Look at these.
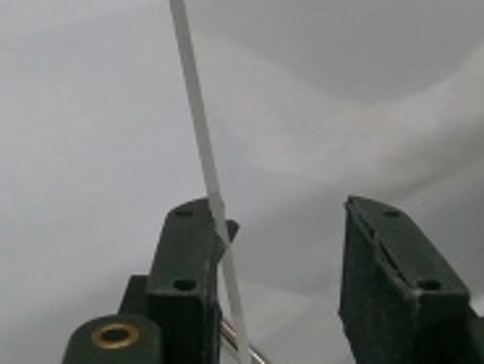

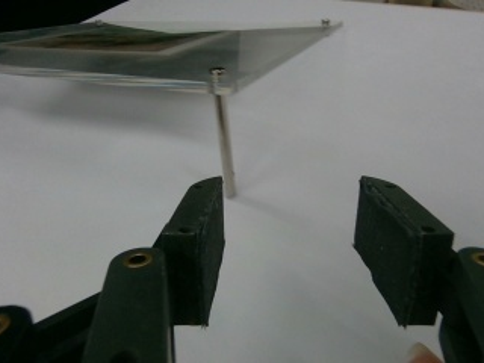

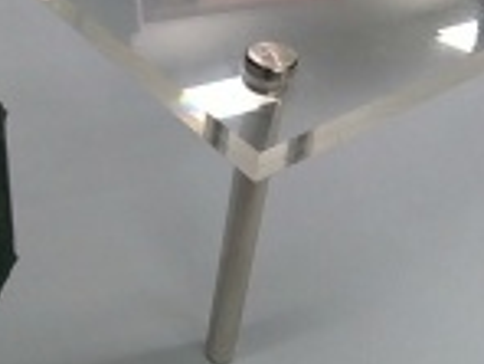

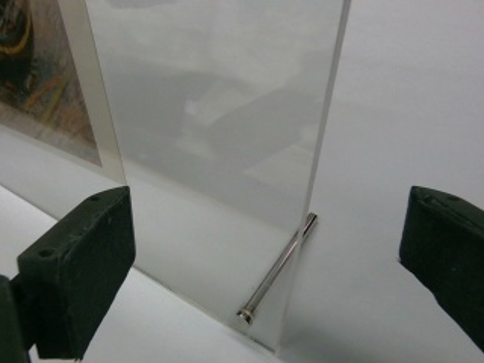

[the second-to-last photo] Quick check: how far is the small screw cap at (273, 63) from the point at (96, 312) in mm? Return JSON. {"estimate_mm": 69}
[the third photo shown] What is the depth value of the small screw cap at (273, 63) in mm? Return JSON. {"estimate_mm": 109}
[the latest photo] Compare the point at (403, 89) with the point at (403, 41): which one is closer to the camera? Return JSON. {"estimate": "point at (403, 89)"}
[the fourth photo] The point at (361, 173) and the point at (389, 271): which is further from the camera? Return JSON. {"estimate": "point at (361, 173)"}
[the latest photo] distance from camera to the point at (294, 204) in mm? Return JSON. {"estimate_mm": 180}
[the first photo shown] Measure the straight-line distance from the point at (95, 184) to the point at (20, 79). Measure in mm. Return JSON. {"estimate_mm": 67}
